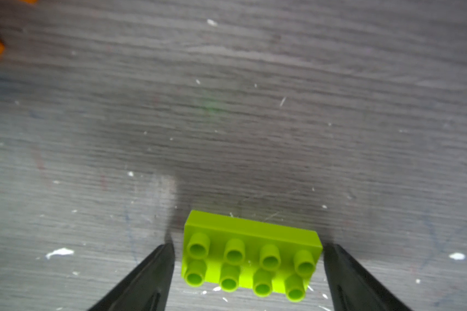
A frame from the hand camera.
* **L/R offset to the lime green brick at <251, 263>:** Left 2 millimetres
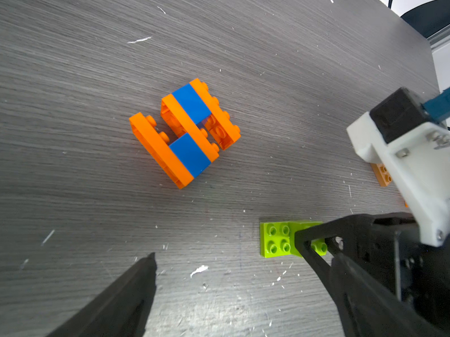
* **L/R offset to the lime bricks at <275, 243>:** Right 37 millimetres
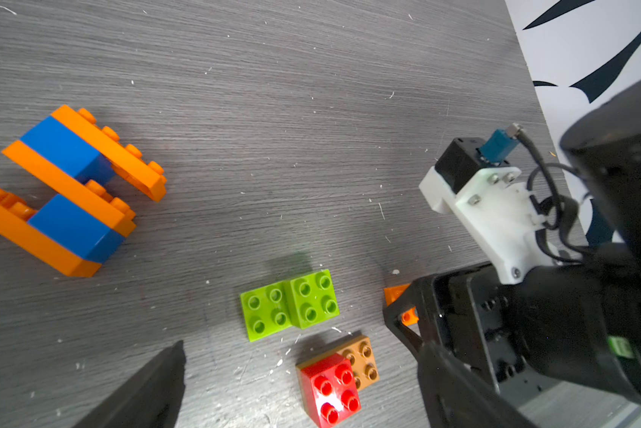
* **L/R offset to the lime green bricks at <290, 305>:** Left 4 millimetres
